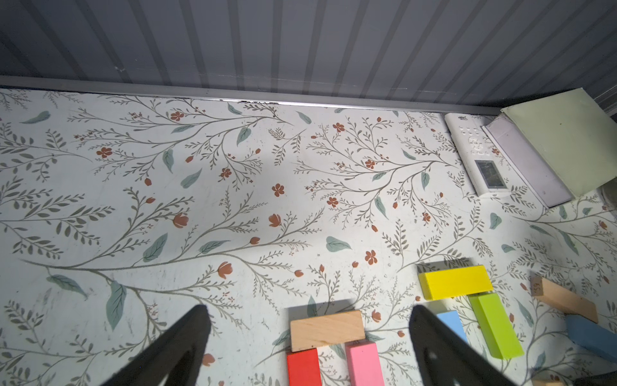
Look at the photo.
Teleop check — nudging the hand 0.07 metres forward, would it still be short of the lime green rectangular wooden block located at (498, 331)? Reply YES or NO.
YES
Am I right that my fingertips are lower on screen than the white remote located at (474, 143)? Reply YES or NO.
YES
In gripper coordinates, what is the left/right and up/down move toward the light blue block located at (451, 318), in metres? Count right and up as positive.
0.160, -0.140
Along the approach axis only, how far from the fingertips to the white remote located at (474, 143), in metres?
0.302
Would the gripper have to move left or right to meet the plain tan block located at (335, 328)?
right
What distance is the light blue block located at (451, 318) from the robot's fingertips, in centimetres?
23.3
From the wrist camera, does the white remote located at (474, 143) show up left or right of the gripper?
right
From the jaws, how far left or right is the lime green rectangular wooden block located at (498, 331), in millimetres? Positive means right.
217
